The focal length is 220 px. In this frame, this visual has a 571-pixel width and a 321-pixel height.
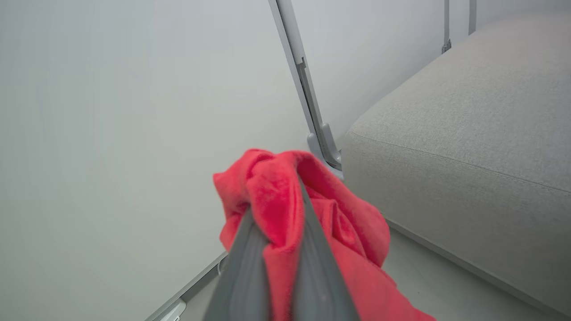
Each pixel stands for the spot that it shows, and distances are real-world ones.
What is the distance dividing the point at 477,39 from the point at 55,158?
1250 millimetres

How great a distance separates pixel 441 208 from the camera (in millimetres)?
406

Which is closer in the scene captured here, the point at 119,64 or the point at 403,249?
the point at 119,64

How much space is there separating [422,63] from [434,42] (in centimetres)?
17.0

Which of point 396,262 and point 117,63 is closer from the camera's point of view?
point 117,63

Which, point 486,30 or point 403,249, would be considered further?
point 486,30

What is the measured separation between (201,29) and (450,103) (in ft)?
1.96

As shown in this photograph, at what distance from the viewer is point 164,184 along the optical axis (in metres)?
0.56

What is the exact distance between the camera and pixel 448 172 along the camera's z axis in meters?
0.38

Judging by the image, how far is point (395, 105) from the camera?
55.1 centimetres

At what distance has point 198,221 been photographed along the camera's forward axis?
64.4 cm

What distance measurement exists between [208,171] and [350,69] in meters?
0.67

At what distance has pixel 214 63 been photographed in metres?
0.56

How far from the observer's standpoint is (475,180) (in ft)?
1.13

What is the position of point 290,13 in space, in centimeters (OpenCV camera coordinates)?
(1.4, -42.9, 65.8)

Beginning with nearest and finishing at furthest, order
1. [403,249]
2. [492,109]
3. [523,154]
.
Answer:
[523,154] < [492,109] < [403,249]

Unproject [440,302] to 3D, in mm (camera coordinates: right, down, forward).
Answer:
(356, 344, 481)

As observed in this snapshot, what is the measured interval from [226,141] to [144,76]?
0.26 meters

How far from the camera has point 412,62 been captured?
113.4cm

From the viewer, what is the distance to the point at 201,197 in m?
0.63

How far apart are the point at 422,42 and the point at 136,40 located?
1314mm

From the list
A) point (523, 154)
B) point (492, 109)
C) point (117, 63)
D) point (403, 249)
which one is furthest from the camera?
point (403, 249)

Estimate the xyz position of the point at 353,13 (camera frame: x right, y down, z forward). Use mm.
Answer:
(252, -523, 802)
